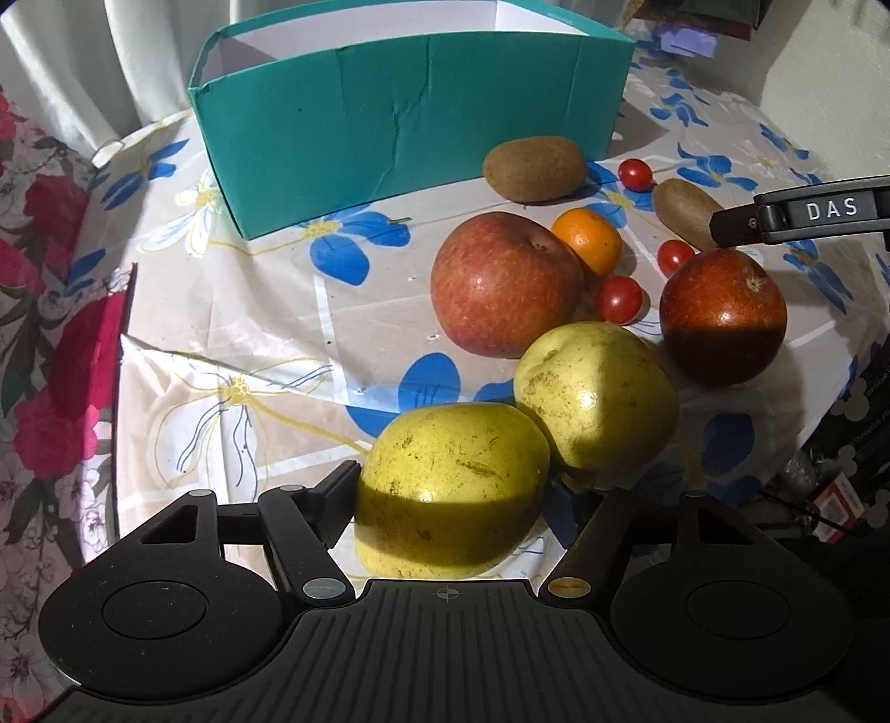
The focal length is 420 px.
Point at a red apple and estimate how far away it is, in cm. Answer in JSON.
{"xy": [505, 282], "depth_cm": 15.1}
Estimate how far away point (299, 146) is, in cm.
19.6
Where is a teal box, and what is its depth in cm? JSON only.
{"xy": [326, 106], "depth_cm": 18.2}
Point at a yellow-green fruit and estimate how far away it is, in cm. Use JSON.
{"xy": [452, 478], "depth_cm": 10.5}
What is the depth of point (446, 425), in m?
0.114
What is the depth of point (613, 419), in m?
0.128
